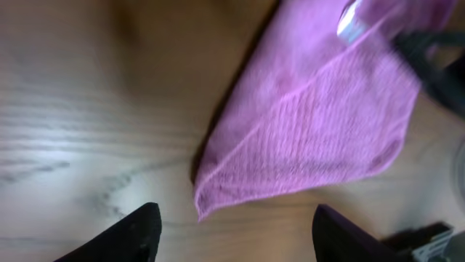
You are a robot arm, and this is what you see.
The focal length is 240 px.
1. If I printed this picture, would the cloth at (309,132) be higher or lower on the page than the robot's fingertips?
Higher
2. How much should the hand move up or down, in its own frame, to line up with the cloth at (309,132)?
Down: 3.5 cm
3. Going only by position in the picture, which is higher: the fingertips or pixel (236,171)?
Pixel (236,171)
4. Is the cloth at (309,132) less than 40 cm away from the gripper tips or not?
Yes
